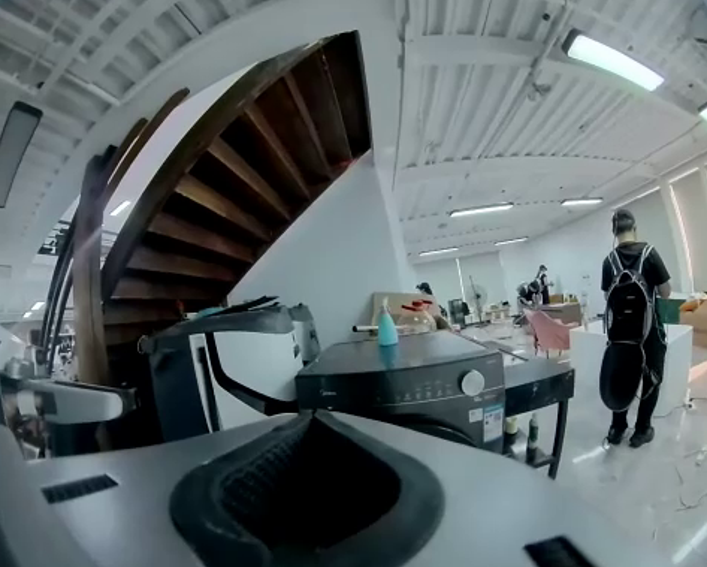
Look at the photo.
distance from camera to the spot at pixel (419,163) ... 2.8 metres
the spot at pixel (471,204) vs the spot at pixel (287,255) depth delta ... 2.0 metres
farther item, the spot at pixel (495,160) vs the spot at pixel (482,220) ... the spot at pixel (482,220)
